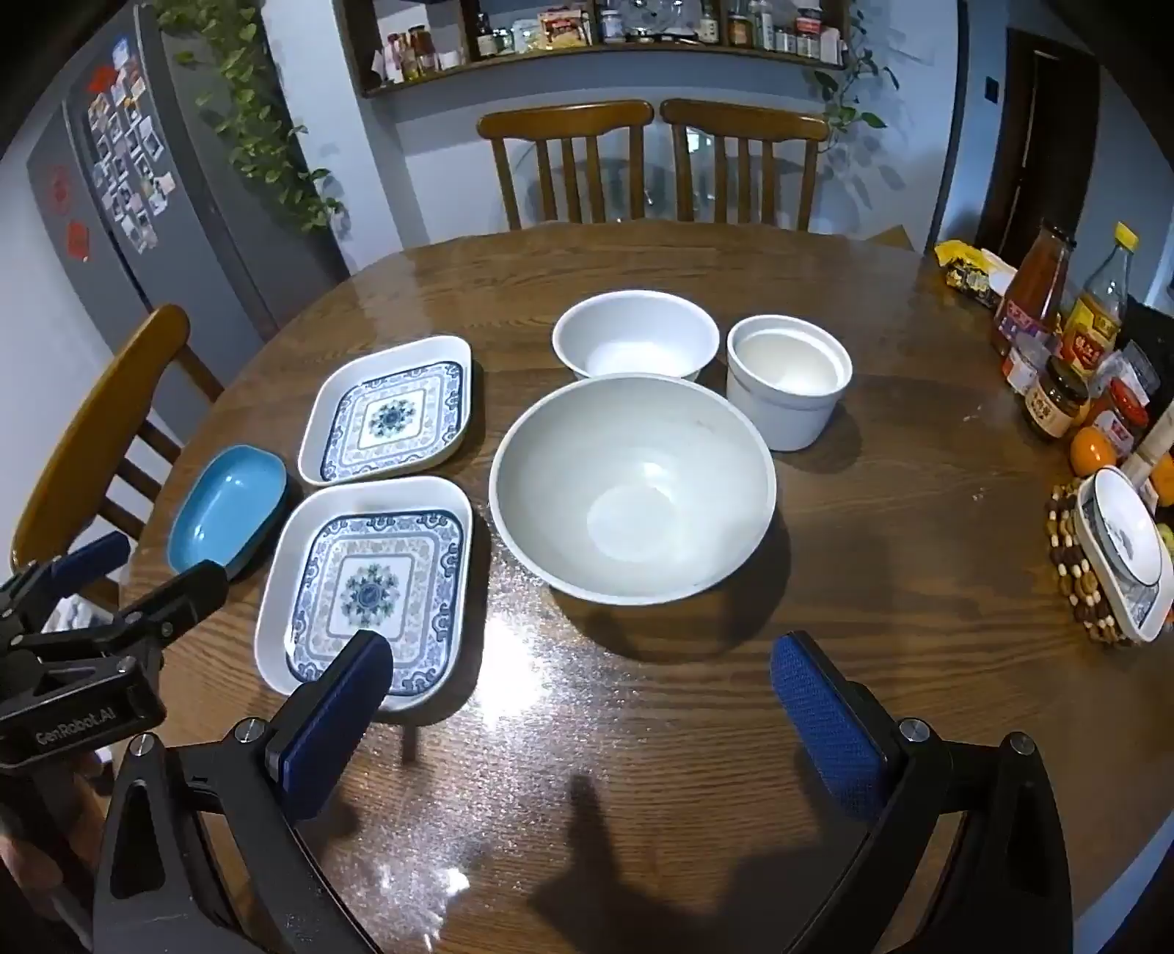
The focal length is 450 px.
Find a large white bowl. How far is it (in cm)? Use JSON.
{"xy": [633, 488], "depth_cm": 26.9}
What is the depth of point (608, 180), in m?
1.052
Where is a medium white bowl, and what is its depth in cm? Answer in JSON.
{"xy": [617, 332], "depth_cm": 34.0}
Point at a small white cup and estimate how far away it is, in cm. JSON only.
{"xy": [789, 372], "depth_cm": 27.7}
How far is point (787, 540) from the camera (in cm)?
24.9
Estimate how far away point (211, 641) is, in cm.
24.0
